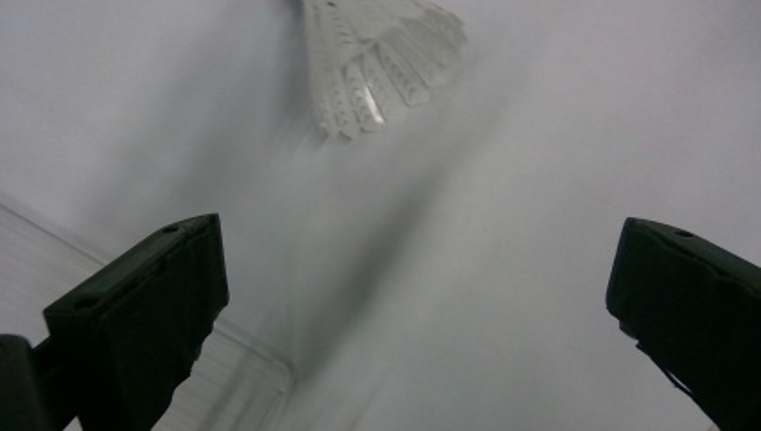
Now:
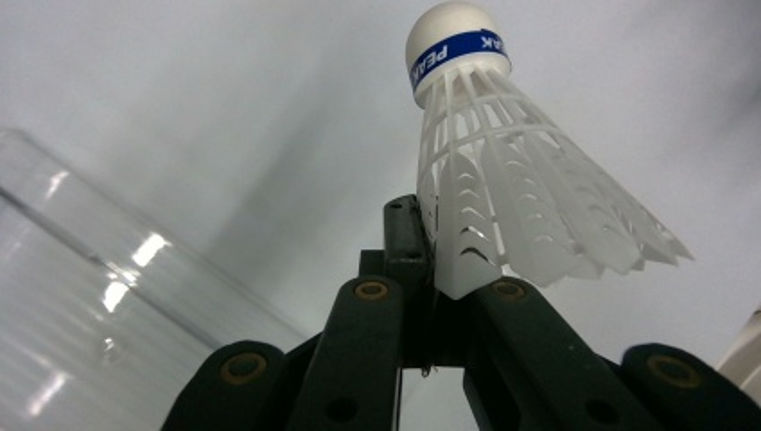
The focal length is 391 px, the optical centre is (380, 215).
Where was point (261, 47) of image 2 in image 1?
out of view
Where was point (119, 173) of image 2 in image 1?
out of view
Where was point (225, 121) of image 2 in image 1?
[86, 57]
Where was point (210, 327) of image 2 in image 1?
hidden
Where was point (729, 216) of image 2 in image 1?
out of view
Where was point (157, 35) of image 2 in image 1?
out of view
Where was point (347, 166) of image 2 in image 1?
[260, 105]
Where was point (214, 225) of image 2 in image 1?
[94, 201]
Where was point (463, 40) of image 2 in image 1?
moved
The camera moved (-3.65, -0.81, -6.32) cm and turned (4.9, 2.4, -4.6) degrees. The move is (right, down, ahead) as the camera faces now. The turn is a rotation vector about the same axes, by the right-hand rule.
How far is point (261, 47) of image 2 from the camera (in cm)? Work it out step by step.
In image 1: out of view, so can't triangulate
Depth ≈ 22.9 cm
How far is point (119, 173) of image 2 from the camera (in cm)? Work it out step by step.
In image 1: out of view, so can't triangulate
Depth ≈ 22.7 cm
